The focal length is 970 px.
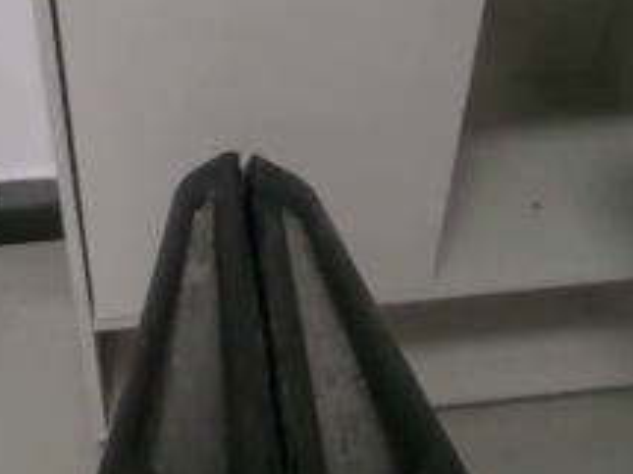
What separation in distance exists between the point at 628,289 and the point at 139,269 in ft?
1.33

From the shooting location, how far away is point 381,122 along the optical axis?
1.699 ft

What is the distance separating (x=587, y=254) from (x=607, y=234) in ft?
0.08

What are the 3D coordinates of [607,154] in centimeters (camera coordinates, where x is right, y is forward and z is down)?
(20.2, 71.9, -5.9)

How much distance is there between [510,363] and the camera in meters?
0.72

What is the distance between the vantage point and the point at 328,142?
1.696 ft

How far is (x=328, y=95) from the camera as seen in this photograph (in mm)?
497

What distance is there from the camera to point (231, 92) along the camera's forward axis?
18.89 inches

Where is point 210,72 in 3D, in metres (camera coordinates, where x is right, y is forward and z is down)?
(-0.054, 0.469, -0.082)

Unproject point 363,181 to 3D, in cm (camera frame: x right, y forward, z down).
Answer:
(2.3, 54.0, -3.1)

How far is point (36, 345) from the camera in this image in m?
0.70

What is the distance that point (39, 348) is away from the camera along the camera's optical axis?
694mm

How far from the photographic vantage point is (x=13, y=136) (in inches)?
27.89

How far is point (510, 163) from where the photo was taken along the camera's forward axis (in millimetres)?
706

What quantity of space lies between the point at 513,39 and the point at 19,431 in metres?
0.47

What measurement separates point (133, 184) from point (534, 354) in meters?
0.36

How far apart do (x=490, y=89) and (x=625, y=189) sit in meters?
0.13
